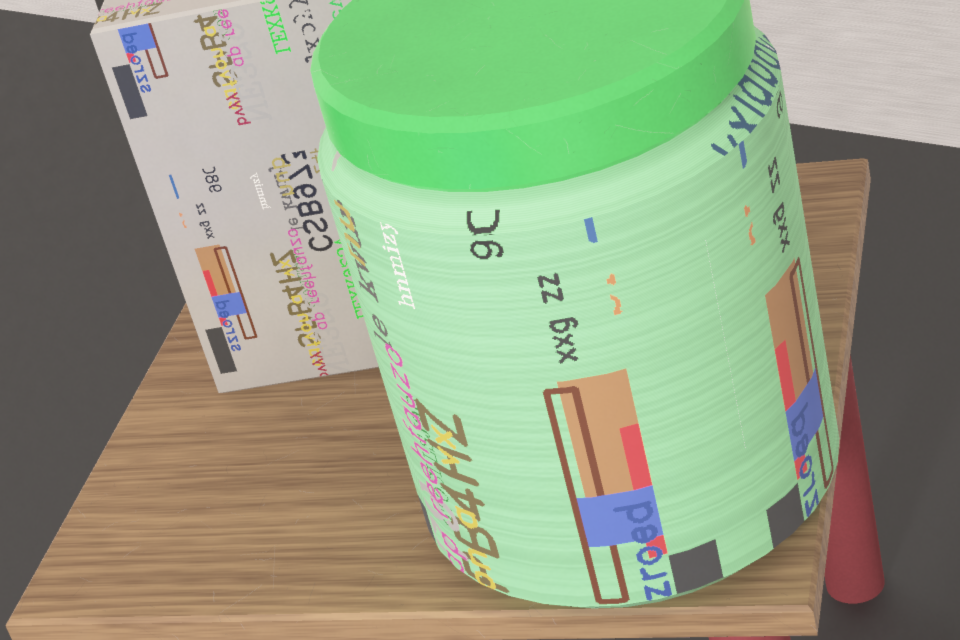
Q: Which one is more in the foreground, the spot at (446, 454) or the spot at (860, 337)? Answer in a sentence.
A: It's the spot at (446, 454).
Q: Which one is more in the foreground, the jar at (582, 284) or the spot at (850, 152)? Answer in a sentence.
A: It's the jar at (582, 284).
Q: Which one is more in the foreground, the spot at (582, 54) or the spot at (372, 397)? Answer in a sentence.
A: It's the spot at (582, 54).
